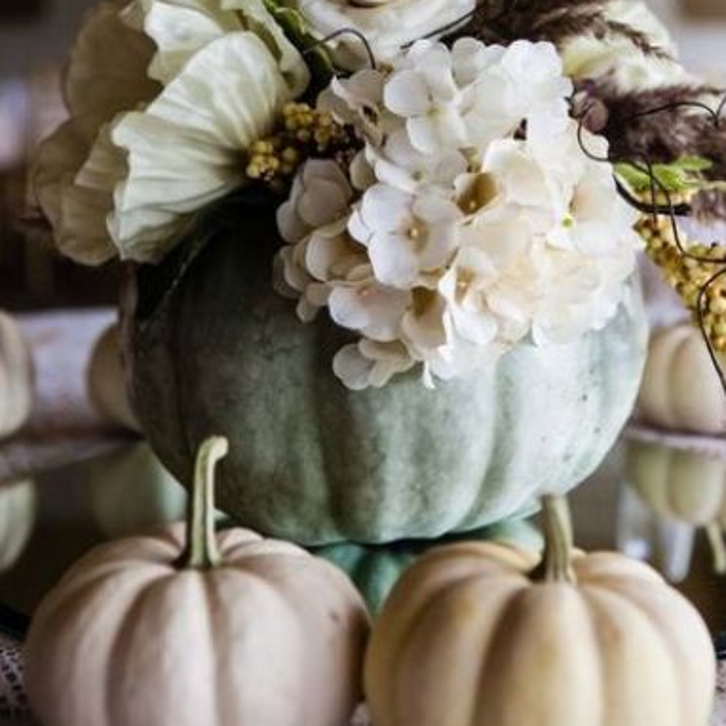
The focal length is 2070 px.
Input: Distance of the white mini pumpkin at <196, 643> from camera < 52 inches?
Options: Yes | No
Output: Yes
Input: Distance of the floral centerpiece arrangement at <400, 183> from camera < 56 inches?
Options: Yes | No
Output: Yes
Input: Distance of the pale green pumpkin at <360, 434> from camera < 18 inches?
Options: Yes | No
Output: No
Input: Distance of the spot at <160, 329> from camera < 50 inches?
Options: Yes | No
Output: Yes
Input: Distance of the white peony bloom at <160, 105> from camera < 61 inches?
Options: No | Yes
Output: Yes
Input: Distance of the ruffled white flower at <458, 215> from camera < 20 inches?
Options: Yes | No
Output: No
